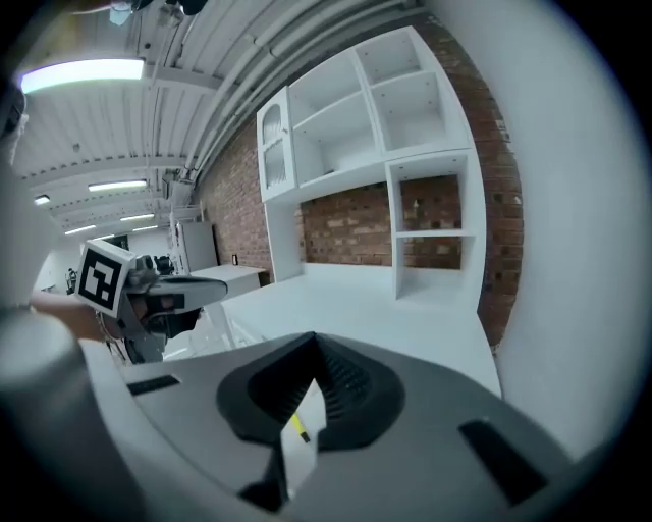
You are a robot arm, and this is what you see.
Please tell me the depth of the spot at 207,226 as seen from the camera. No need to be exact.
Approximately 2203 millimetres.

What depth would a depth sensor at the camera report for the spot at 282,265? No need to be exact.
I'd say 998 millimetres.

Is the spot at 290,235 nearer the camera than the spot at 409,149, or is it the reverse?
The spot at 409,149 is nearer.

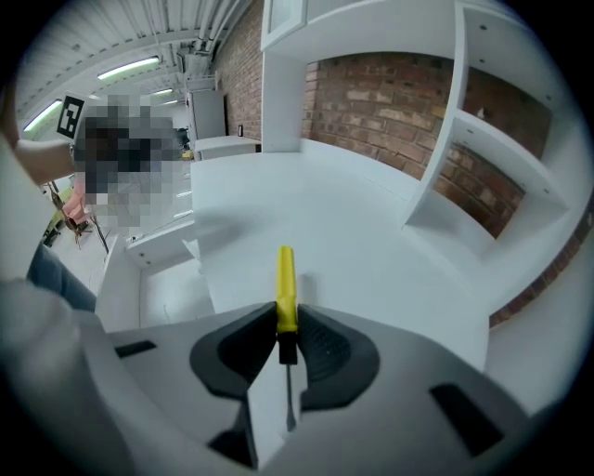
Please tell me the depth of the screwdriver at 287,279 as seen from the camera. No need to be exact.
Approximately 121 millimetres.

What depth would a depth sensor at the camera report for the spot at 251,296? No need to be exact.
I'd say 149 millimetres.

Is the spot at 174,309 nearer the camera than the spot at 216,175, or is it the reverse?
The spot at 174,309 is nearer.

